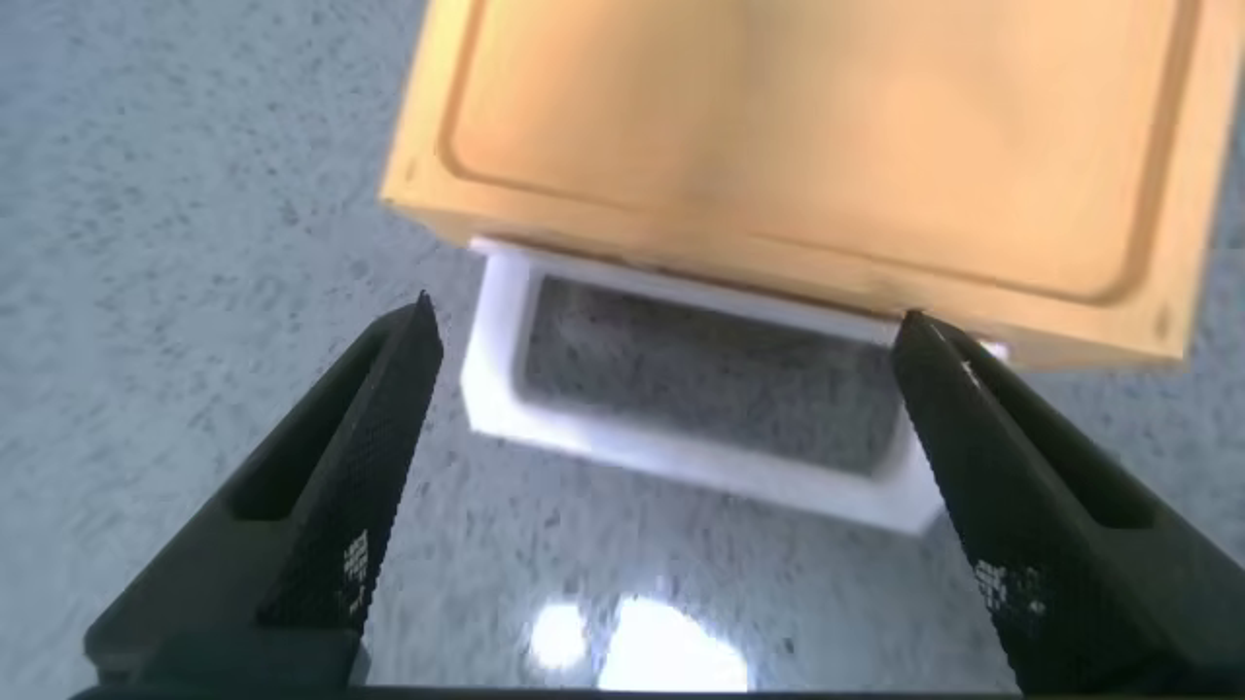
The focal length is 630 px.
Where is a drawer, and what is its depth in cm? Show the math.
Location: (876, 156)
Edges: (384, 183), (1216, 183)
Span in pixels = 1216 − 384 = 832 px
Actual span ≈ 19.8 cm
Distance = focal length × actual span / span in pixels = 630 × 19.8 / 832 = 15.0 cm
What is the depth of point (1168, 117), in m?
0.15
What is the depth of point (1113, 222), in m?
0.15
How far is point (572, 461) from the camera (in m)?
0.23
